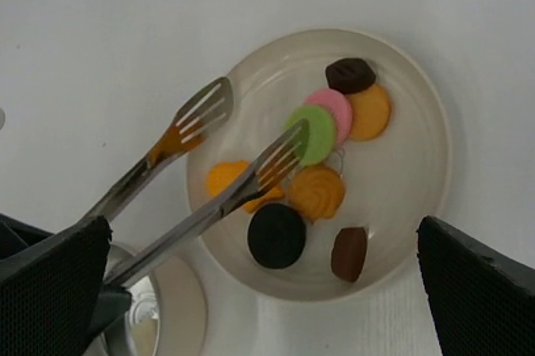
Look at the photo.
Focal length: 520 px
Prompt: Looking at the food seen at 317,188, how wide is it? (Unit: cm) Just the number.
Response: 3.8

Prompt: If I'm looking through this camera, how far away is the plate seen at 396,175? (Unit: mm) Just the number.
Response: 354

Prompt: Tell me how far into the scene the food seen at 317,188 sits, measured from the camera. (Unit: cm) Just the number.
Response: 36.3

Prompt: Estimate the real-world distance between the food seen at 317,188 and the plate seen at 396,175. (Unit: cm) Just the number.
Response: 5.5

